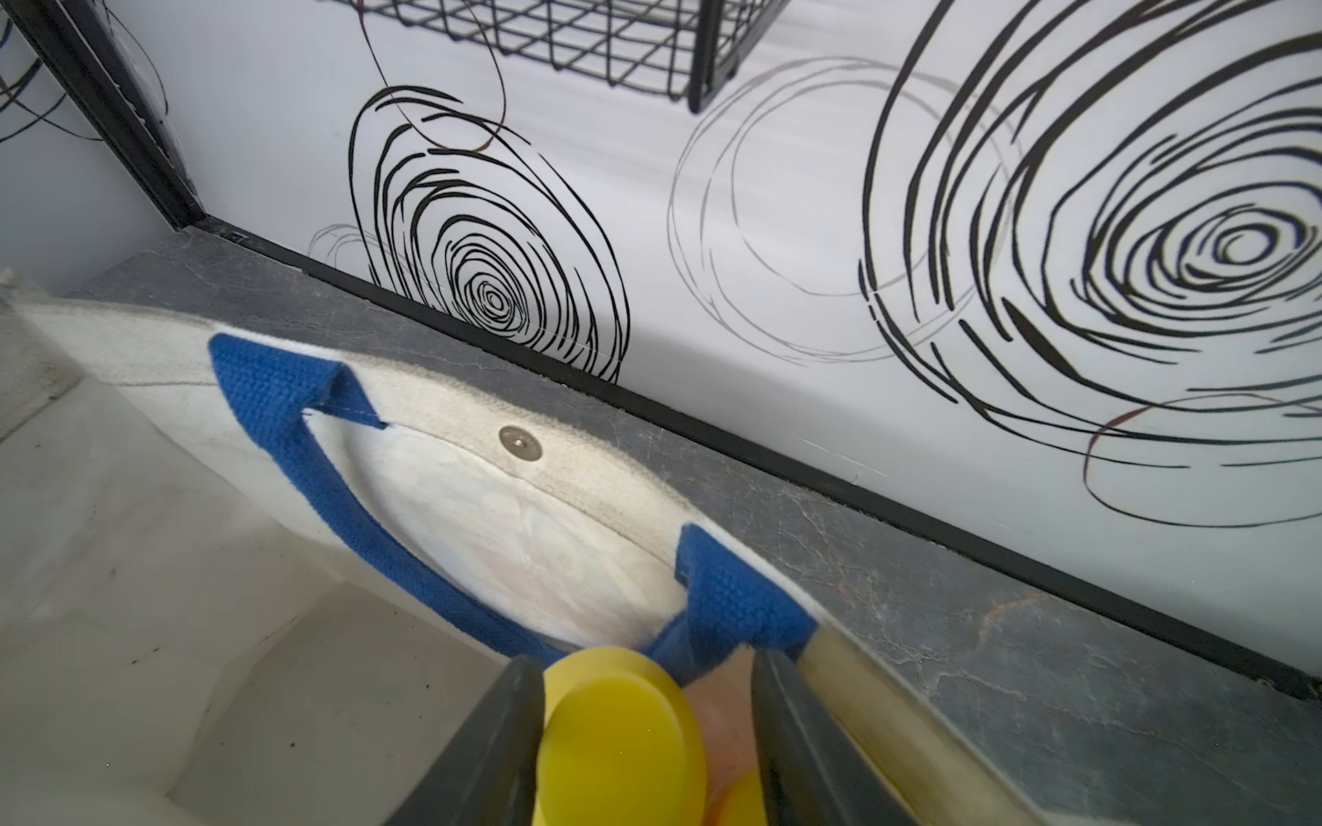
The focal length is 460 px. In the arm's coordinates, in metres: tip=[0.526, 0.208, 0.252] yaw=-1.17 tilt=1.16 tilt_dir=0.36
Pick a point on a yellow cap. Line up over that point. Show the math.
Yellow cap: at (622, 761)
Spot straight below the gripper: (650, 674)
Gap right in the image: about -0.005 m
Gap up in the image: about -0.015 m
Image right, in the arm's axes = (cos(yaw), sin(yaw)) = (cos(-1.17), sin(-1.17)) = (0.390, -0.921)
Image up, in the arm's axes = (-sin(yaw), cos(yaw)) = (0.921, 0.390)
Move = gap right * image right + gap up * image up = -0.005 * (0.390, -0.921) + (-0.015) * (0.921, 0.390) = (-0.016, -0.001) m
New position = tip + move = (0.526, 0.208) + (-0.016, -0.001) = (0.510, 0.207) m
Distance to move = sqrt((-0.016)^2 + (-0.001)^2) = 0.016 m
Lined up before moving (within 0.02 m)? 0.016 < 0.02, so yes
